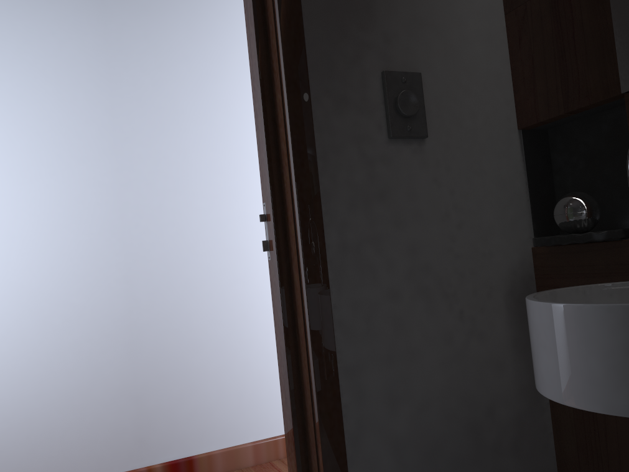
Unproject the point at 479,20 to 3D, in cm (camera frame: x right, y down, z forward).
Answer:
(44, -57, 147)

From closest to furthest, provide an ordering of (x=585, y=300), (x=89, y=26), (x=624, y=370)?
(x=624, y=370)
(x=585, y=300)
(x=89, y=26)

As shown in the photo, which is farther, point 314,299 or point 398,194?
point 398,194

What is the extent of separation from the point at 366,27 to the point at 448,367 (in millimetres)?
841

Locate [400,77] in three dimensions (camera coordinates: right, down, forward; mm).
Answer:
(210, -384, 1337)

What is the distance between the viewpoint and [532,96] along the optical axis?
144 centimetres

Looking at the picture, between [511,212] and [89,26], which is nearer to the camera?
[511,212]

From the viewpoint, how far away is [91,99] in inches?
101

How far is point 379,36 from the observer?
4.39 feet

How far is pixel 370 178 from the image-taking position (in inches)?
51.0

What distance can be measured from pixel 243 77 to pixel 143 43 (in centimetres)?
51

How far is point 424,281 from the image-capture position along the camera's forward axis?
133 cm

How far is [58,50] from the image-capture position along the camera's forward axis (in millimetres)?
2522

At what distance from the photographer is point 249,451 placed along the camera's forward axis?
270 cm

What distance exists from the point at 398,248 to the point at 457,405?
41 centimetres

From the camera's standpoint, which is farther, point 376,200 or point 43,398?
point 43,398

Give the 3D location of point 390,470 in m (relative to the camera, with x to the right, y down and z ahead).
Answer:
(0.17, 0.53, 1.25)

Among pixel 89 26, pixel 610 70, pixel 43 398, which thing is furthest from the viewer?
pixel 89 26

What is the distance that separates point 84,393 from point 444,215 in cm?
188

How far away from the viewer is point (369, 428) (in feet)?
4.07

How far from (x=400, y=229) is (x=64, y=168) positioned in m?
1.80

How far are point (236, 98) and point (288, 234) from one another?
177 cm

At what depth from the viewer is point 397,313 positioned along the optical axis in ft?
4.24
